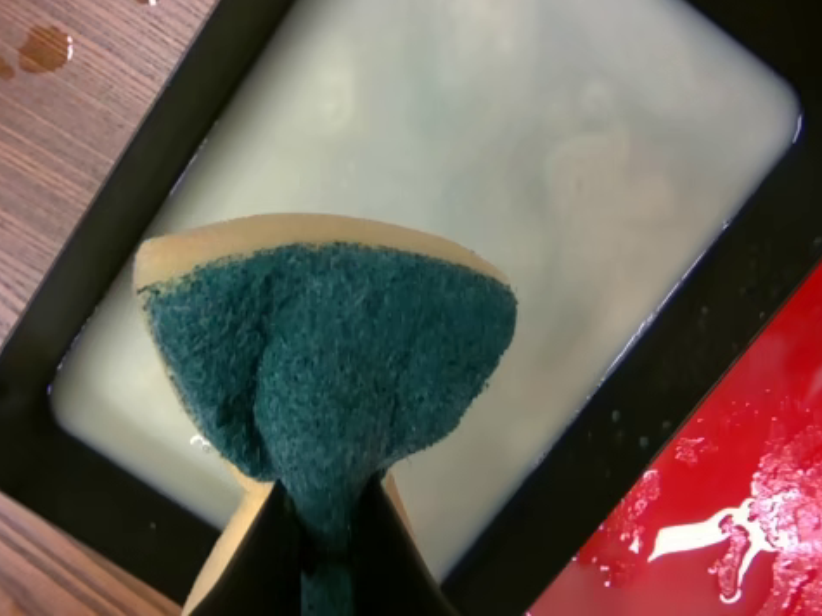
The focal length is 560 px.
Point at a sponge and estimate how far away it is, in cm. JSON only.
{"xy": [333, 333], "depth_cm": 7.6}
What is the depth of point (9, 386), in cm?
18.6
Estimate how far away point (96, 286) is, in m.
0.197
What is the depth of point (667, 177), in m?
0.197
